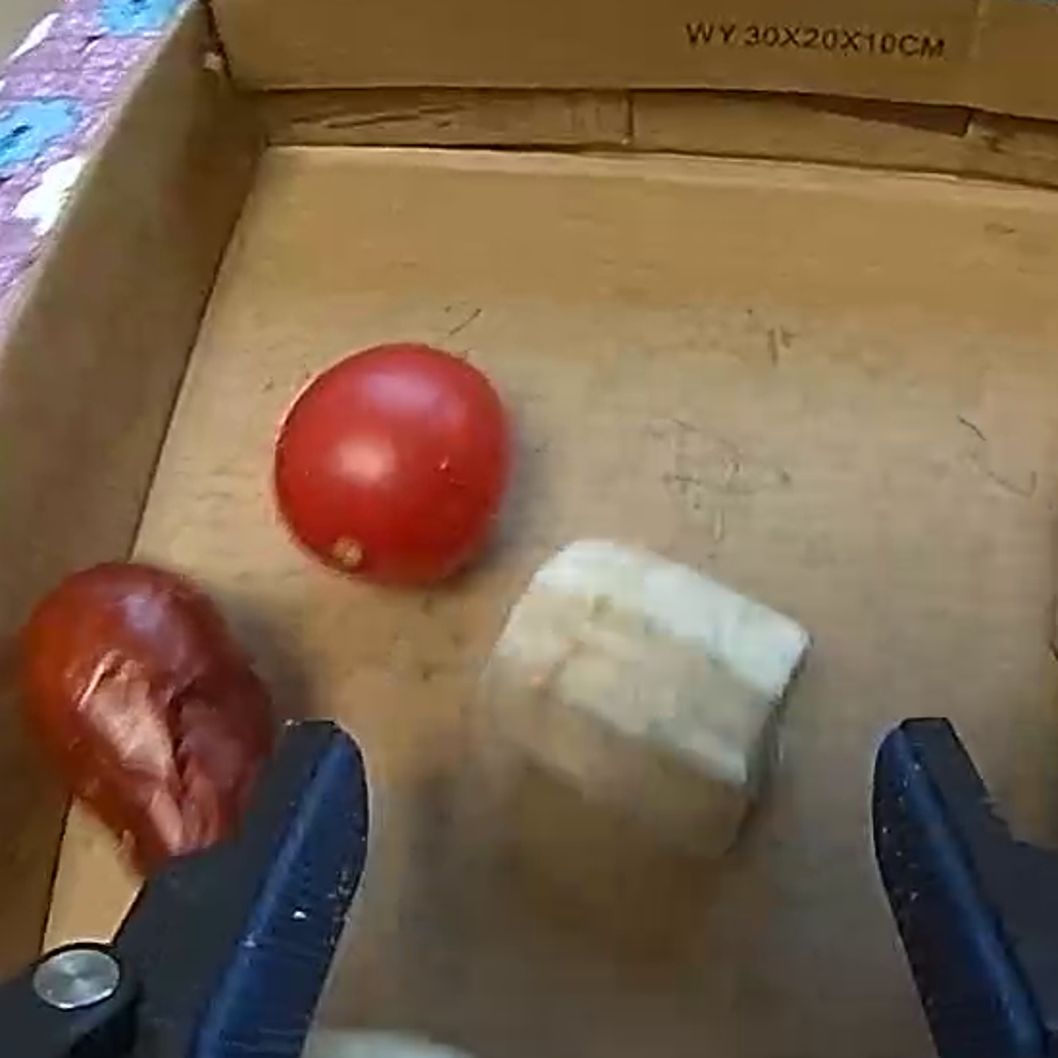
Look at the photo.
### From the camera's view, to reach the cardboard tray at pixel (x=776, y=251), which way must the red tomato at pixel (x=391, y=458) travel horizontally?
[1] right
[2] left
[1] right

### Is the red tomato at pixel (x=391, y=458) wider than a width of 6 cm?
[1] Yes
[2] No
[2] No

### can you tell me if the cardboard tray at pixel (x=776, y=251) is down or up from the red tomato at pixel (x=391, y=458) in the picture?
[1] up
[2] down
[1] up

